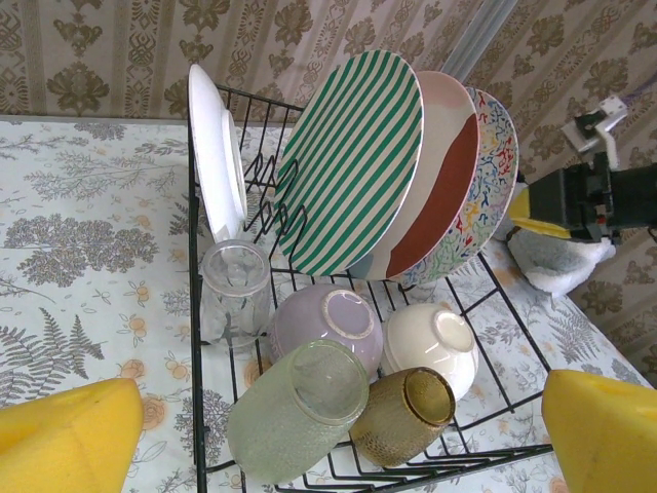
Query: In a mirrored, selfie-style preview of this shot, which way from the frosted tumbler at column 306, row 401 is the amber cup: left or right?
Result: left
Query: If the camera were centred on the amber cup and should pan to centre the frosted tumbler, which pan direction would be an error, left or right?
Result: right
